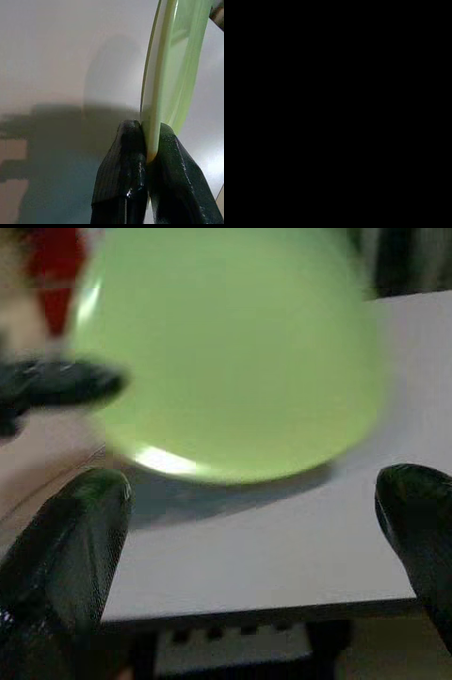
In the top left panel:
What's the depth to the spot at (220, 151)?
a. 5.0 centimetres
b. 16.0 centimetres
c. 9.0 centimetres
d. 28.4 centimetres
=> d
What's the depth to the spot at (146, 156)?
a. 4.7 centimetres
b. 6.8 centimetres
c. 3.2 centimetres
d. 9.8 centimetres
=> b
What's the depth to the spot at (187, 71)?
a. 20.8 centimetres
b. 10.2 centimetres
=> a
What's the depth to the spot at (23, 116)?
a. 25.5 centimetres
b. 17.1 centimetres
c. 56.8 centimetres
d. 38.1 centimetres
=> b
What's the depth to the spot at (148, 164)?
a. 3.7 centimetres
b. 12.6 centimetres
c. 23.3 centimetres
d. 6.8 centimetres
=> d
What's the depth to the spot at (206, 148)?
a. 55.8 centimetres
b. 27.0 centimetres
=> b
